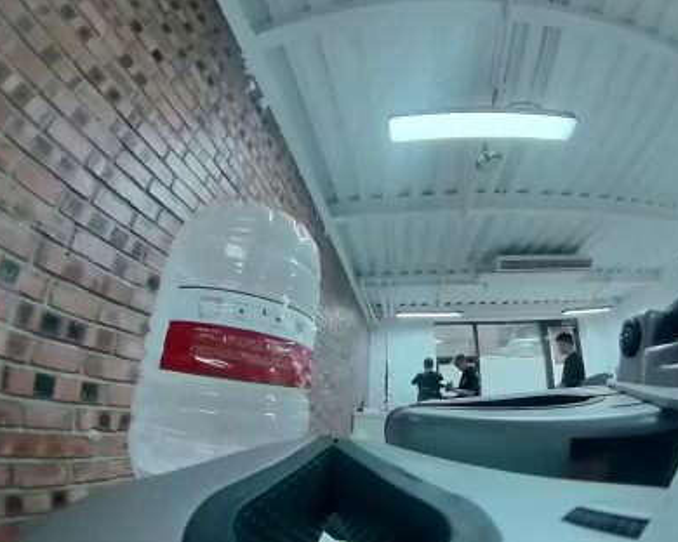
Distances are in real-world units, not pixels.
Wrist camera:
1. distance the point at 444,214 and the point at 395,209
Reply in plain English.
Just about 0.48 m.
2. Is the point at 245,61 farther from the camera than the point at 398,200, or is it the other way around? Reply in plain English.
Looks like the point at 398,200.
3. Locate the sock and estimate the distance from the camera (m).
I can't see the sock here.
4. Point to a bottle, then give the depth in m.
226,363, 0.25 m
